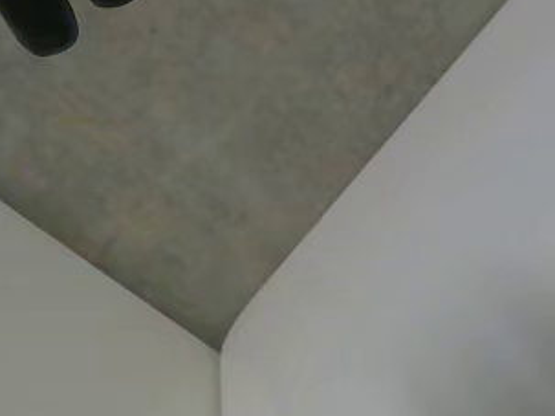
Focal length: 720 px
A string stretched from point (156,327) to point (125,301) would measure 0.035 m.
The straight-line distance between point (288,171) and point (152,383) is 0.224 m.
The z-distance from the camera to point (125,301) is 0.631 m.
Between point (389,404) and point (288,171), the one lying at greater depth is point (288,171).
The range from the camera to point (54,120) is 0.628 m.
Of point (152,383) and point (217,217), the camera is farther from point (217,217).
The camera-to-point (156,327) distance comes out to 0.630 m.
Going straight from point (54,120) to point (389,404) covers 0.401 m.
